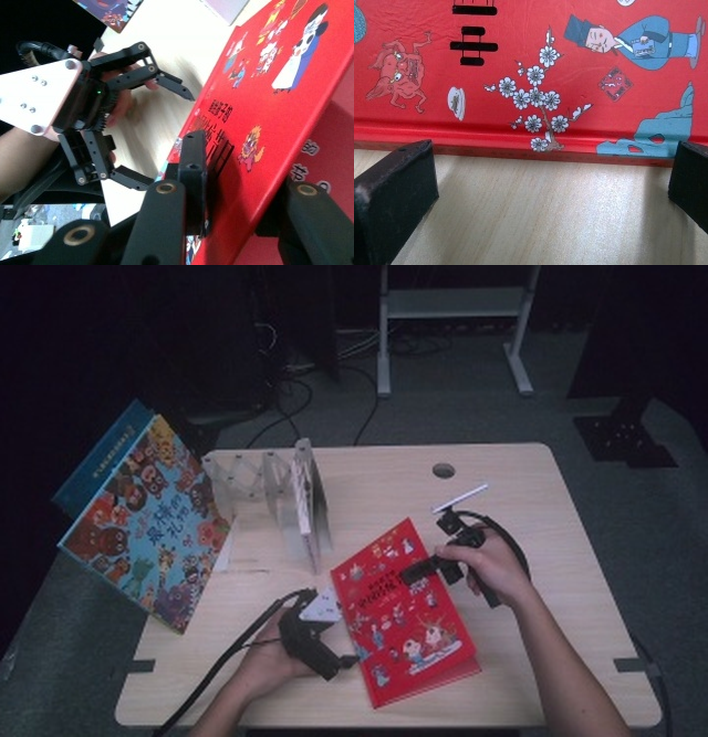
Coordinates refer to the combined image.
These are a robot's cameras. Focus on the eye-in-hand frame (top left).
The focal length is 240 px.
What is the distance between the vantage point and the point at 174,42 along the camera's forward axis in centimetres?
29.1

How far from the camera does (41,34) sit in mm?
1022

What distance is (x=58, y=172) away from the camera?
43.3cm

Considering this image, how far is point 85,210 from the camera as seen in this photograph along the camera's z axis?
1.688 meters

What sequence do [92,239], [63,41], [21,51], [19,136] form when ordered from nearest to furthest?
[92,239] → [21,51] → [19,136] → [63,41]

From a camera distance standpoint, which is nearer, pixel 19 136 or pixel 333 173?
pixel 333 173

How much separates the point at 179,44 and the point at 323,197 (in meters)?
0.254

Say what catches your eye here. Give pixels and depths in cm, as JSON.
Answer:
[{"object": "flat pale plate", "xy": [24, 94], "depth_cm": 17.7}]

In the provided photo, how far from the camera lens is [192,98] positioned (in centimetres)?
22.3

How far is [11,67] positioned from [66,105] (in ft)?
3.497

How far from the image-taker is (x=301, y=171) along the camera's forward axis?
0.133 metres

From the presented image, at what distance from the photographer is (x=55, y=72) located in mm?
175

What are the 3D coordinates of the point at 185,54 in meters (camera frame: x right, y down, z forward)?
(0.010, -0.087, 0.269)

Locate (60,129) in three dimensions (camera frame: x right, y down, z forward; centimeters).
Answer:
(-10.7, -0.3, 23.2)

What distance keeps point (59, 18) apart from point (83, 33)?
104 mm

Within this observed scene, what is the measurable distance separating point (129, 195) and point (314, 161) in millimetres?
206

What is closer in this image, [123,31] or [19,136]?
[19,136]

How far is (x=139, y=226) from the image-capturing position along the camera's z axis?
0.176 feet
